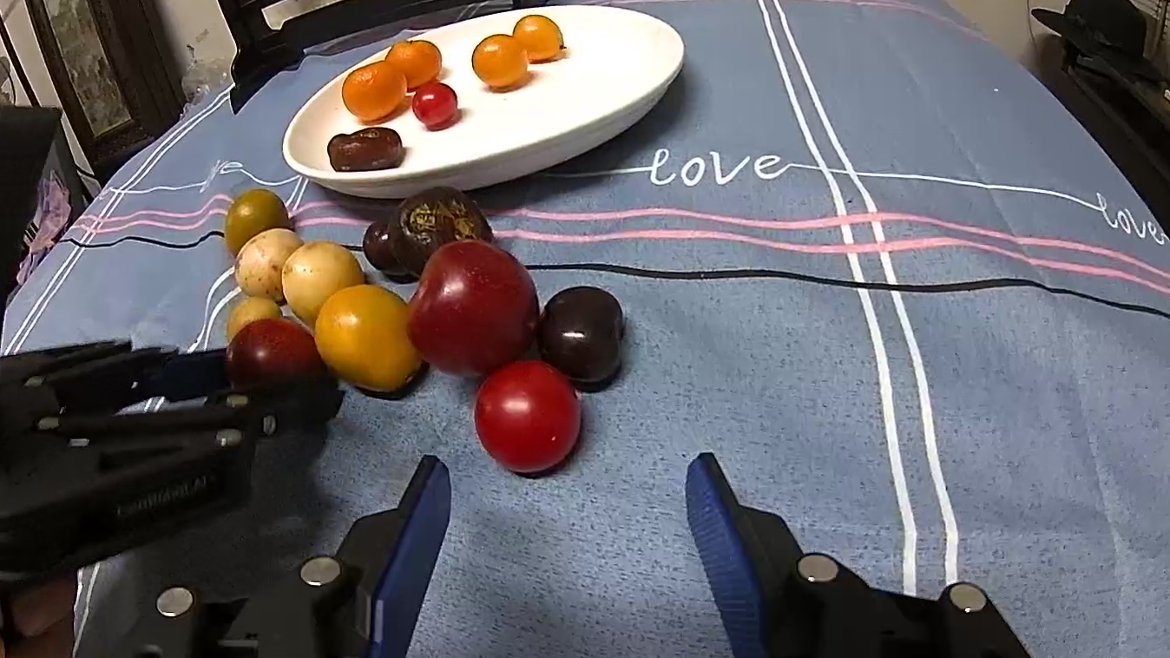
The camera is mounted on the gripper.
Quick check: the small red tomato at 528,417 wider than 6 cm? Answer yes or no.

no

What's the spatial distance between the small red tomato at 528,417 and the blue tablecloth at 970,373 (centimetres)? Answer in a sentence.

As the crow flies, the small red tomato at 528,417 to the blue tablecloth at 970,373 is 14.7 cm.

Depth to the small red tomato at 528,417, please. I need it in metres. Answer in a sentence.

Looking through the camera, the small red tomato at 528,417 is about 0.147 m away.

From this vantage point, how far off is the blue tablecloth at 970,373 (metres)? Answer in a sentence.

The blue tablecloth at 970,373 lies at roughly 0.143 m from the camera.

